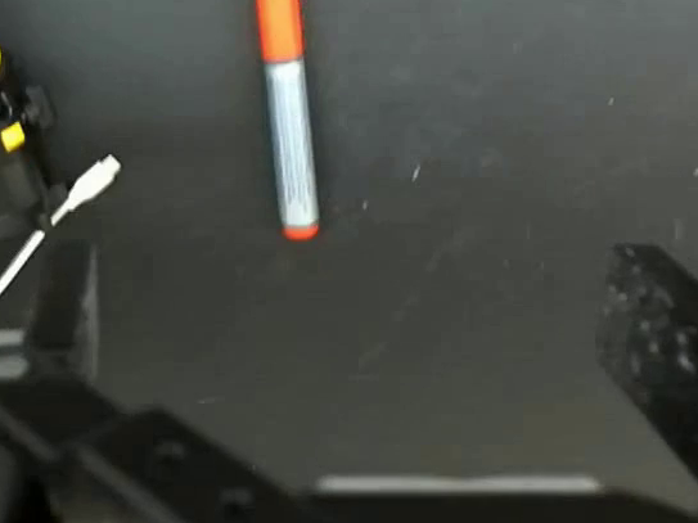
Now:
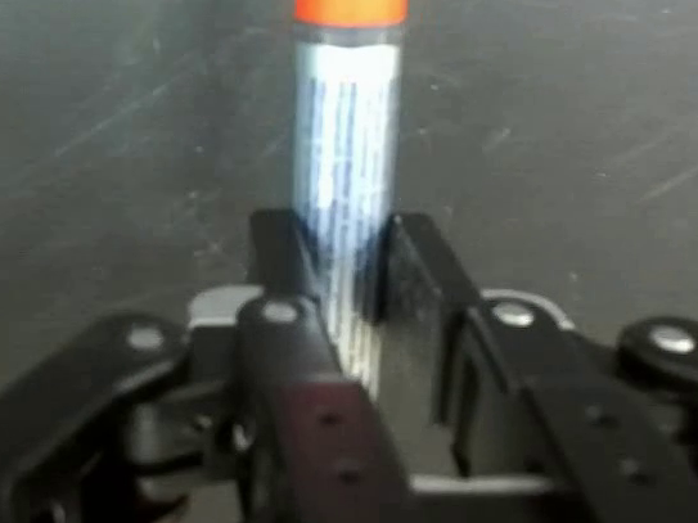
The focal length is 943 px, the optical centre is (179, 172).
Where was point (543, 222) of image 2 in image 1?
[510, 202]
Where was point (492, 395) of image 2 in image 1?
on the gripper
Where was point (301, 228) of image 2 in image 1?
moved
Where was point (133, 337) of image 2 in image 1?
on the gripper
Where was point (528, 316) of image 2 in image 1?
on the gripper
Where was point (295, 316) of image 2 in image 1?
on the gripper
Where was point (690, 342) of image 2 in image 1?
on the gripper
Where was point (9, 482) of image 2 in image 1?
on the gripper
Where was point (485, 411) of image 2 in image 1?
on the gripper
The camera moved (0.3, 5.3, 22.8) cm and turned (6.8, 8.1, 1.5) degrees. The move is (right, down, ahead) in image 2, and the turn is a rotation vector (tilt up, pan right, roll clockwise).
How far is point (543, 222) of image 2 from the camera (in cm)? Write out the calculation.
Match in image 1: (510, 202)
Lens distortion: small
With the camera's turn undone = (510, 202) rotated by (-6.8, -8.1, -1.5) degrees = (371, 305)
Shift in x = 371 − 543 = -172 px
Pixels from centre = 371 − 179 = 192 px
Depth = (focal length × move right − pixels from centre × move ahead) / shift = (943 × 0.3 − 192 × 22.8) / (-172) = (282.9 − 4377.6) / (-172) = -4094.7 / (-172) = 23.8 cm
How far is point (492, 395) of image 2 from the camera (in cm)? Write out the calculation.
Match in image 1: it moves with the camera, so can't triangulate
Estimated depth ≈ 11.7 cm
